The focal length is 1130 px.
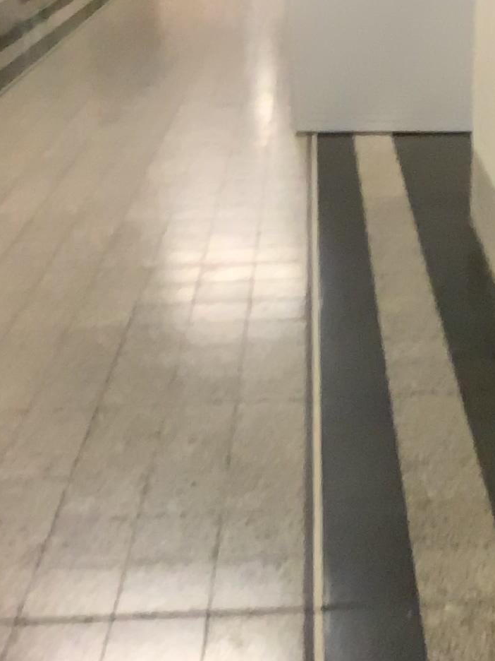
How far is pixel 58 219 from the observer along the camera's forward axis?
5125 mm

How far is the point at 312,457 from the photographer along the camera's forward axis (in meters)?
2.91

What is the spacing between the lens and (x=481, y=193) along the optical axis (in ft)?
13.4

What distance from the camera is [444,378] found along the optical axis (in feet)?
10.7

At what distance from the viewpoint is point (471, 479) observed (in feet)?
9.01

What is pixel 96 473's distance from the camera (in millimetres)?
2929

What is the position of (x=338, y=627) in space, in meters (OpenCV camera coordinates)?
(0.18, 0.60, 2.24)

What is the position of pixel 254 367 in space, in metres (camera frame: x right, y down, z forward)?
(0.02, 0.12, 3.47)

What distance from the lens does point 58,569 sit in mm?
2533

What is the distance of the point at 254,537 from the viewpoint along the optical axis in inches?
102

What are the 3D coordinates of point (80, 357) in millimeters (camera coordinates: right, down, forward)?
(-532, 88, 3661)

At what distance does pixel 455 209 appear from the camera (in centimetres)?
483
